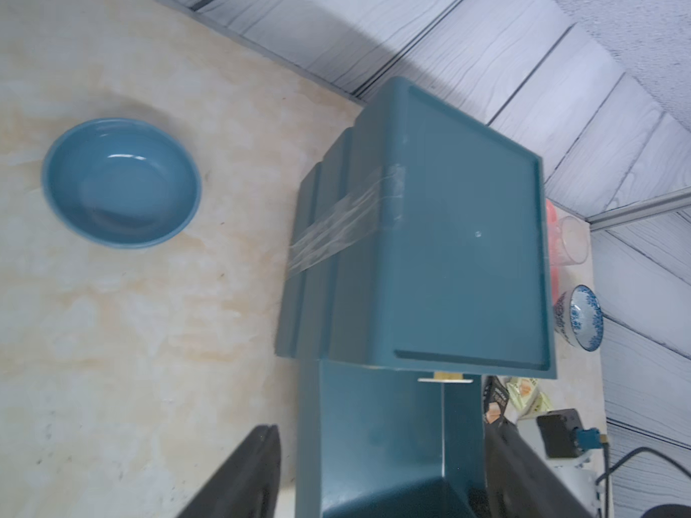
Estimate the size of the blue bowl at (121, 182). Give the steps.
Real span ≈ 11.7 cm
Edges: (121, 117), (121, 248)
Apparent span = 248 - 117 = 131 px
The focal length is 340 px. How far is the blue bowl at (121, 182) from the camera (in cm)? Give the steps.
Depth = focal length * real span / apparent span = 340 * 11.7 / 131 = 30.4 cm
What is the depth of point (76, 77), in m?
0.340
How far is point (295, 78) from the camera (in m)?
0.476
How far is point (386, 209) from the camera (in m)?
0.238
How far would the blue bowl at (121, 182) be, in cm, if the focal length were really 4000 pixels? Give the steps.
Depth = focal length * real span / apparent span = 4000 * 11.7 / 131 = 357.3 cm
